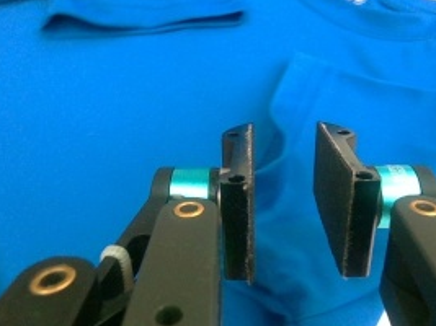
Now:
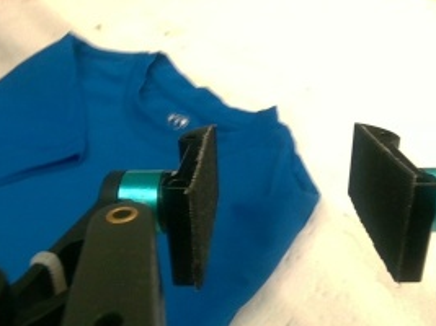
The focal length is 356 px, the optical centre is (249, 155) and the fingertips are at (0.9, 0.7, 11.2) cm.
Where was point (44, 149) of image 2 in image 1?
[198, 3]
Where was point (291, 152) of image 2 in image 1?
out of view
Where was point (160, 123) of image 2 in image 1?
out of view
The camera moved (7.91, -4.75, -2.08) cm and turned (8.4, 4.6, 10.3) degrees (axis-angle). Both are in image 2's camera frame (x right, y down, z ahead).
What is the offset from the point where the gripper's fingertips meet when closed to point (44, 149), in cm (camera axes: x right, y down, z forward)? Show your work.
In image 1: (198, 3)
Lens distortion: small
Corrected for the turn = (198, 3) rotated by (-8.4, -4.6, -10.3) degrees = (151, 73)
Shift in x = 151 - 44 = 107 px
Pixels from centre = 151 - 249 = -98 px
Depth = (focal length * move right - pixels from centre * move ahead) / shift = (356 * 7.91 - (-98) * (-2.08)) / 107 = (2815.96 - 203.84) / 107 = 2612.12 / 107 = 24.4 cm
Right of the camera = (x - centre x) * depth / focal length = (44 - 249) * 24.4 / 356 = -14.1 cm
Down from the camera = (y - centre y) * depth / focal length = (149 - 155) * 24.4 / 356 = -0.4 cm
Offset = (right, down, depth) - fingertips = (-14.1, -0.4, 24.4) - (0.9, 0.7, 11.2) = (-15.0, -1.1, 13.2) cm
Is that point where the fingertips would close? no
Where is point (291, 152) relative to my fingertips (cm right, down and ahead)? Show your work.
In image 1: out of view, so can't triangulate
Depth: about 22.0 cm
Right of the camera = (x - centre x) * depth / focal length = (291 - 249) * 22.0 / 356 = 2.6 cm
Down from the camera = (y - centre y) * depth / focal length = (152 - 155) * 22.0 / 356 = -0.2 cm
Offset = (right, down, depth) - fingertips = (2.6, -0.2, 22.0) - (0.9, 0.7, 11.2) = (1.7, -0.9, 10.8) cm
Is that point where the fingertips would close? no
